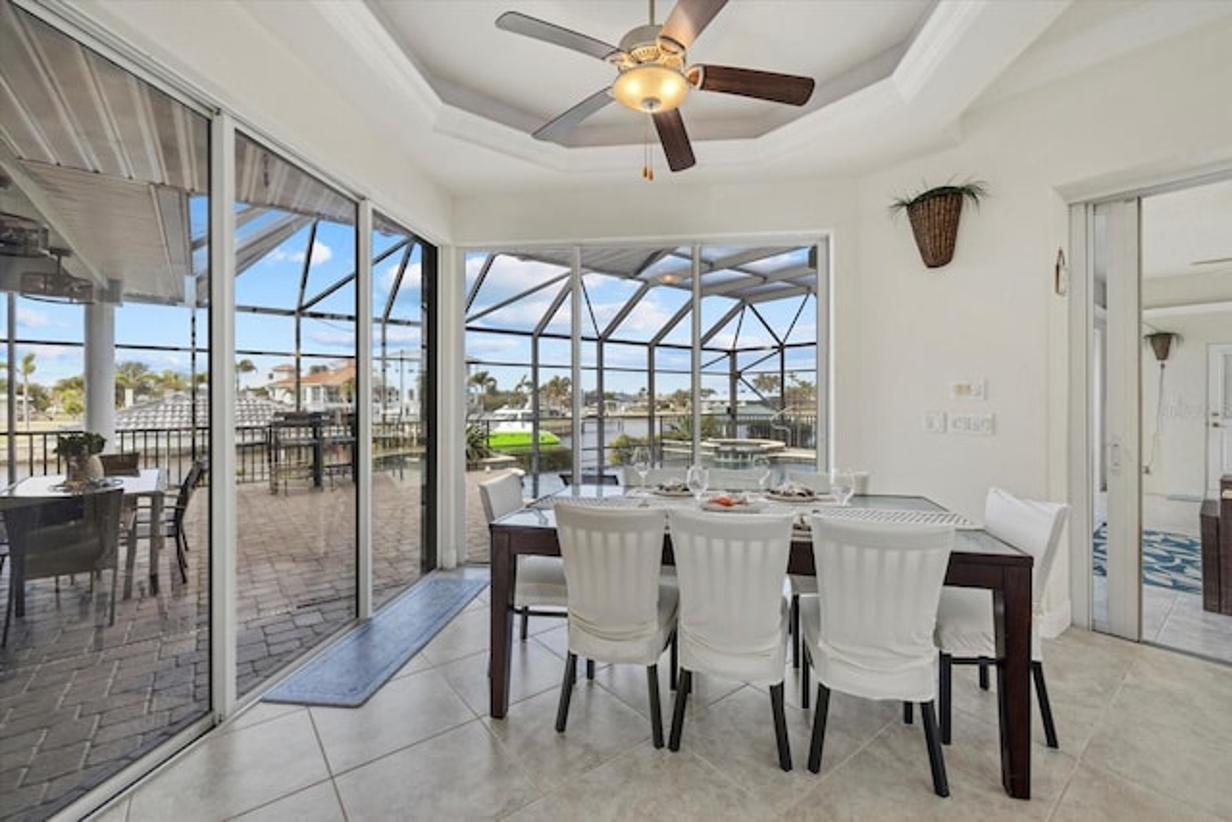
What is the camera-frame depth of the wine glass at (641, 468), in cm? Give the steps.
Opposite edges: (641, 447), (643, 489)
Actual span across the line of sight ~ 23.0 cm
Apparent span = sqrt((643 - 641)**2 + (489 - 447)**2) = 42 px
Focal length ~ 550 px
Depth = focal length * actual span / apparent span = 550 * 23.0 / 42 = 301.2 cm
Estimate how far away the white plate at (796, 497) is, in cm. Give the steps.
Opposite edges: (764, 496), (827, 496)
Actual span across the line of sight ~ 29.3 cm
Apparent span = 827 - 764 = 63 px
Depth = focal length * actual span / apparent span = 550 * 29.3 / 63 = 255.8 cm
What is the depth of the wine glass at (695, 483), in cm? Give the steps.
Opposite edges: (697, 464), (697, 501)
Actual span across the line of sight ~ 18.9 cm
Apparent span = 501 - 464 = 37 px
Depth = focal length * actual span / apparent span = 550 * 18.9 / 37 = 280.9 cm
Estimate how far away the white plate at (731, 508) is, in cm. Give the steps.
Opposite edges: (699, 508), (763, 509)
Actual span across the line of sight ~ 27.7 cm
Apparent span = sqrt((763 - 699)**2 + (509 - 508)**2) = 64 px
Depth = focal length * actual span / apparent span = 550 * 27.7 / 64 = 238.0 cm
